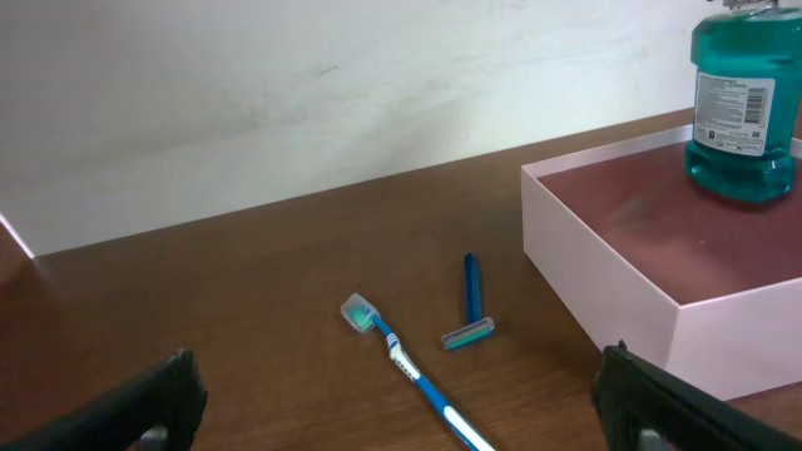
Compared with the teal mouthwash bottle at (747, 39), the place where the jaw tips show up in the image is lower.
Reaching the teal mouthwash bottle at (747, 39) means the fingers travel 23.8 cm right, 6.6 cm up and 23.6 cm forward.
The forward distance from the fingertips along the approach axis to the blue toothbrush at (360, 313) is 21.4 cm.
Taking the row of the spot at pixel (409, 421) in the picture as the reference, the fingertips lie above it.
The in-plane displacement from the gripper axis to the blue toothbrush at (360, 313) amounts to 3.6 cm left and 15.2 cm down.
